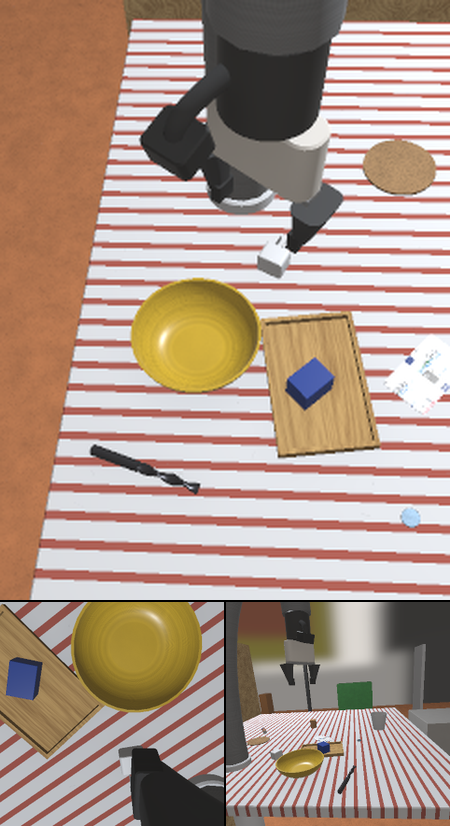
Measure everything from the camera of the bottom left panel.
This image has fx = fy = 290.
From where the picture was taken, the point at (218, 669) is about 0.361 m away.
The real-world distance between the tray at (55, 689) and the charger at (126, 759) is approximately 0.122 m.
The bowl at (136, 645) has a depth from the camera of 0.345 m.
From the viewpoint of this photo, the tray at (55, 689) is 0.359 m away.
